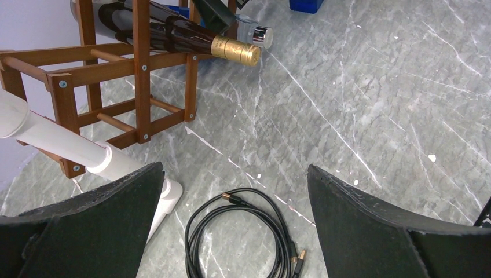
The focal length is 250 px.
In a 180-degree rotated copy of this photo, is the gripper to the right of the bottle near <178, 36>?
no
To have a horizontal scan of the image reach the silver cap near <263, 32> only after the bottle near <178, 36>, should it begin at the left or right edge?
left
